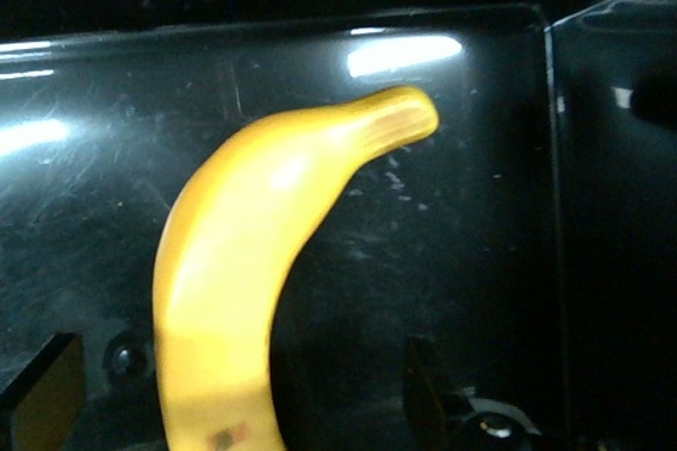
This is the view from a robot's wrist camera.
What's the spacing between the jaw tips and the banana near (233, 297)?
3 centimeters.

